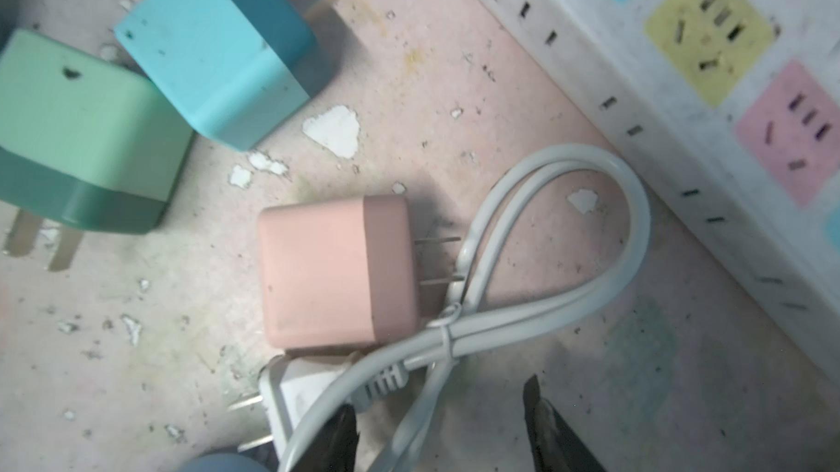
> pointing at the white power strip near <756, 162>: required horizontal and vertical move
Give it in m. Positive means right and down.
0.103, -0.063
> How far should I advance the hand so its fingertips are level with the white power strip near <756, 162>, in m?
0.039
